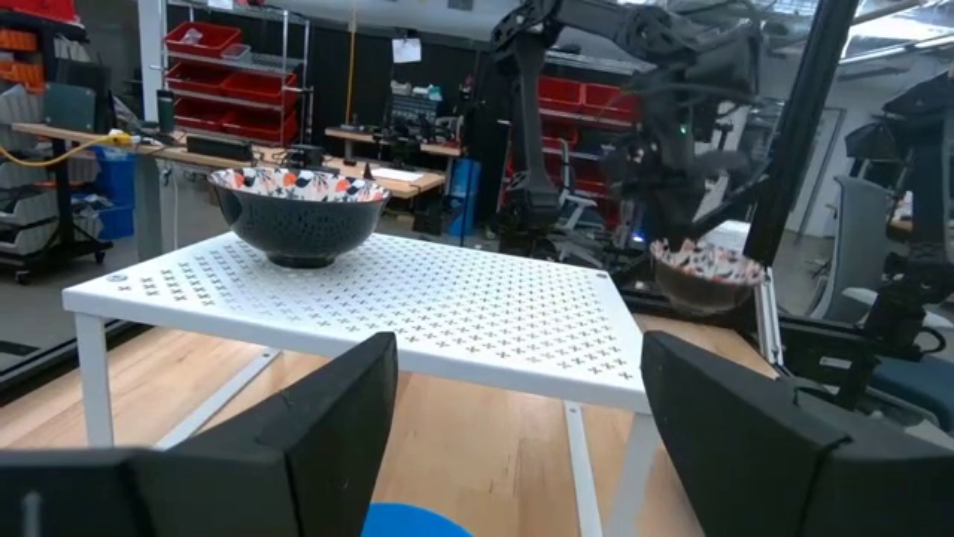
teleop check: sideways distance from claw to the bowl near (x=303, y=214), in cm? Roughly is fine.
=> Left 12 centimeters
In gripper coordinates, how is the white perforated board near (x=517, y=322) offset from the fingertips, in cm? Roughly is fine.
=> Right 1 centimeter, down 7 centimeters, forward 17 centimeters
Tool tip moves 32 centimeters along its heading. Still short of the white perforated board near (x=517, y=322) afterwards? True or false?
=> False
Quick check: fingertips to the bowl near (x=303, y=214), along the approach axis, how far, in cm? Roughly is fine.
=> 19 centimeters
